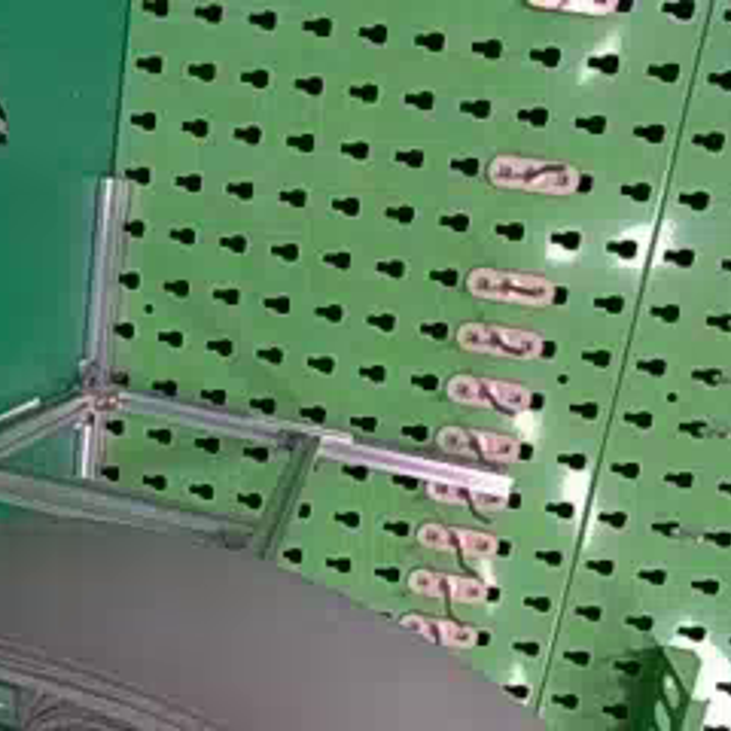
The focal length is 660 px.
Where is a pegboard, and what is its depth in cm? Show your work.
Position in the image: (324, 114)
Endpoints: (132, 237), (621, 356)
Size in pixels = √((621 - 132)² + (356 - 237)²) = 503 px
Actual size ≈ 46.8 cm
Distance = focal length × actual size / size in pixels = 660 × 46.8 / 503 = 61.4 cm
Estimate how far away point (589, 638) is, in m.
0.646
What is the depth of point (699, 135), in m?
0.560
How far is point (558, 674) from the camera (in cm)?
65.7
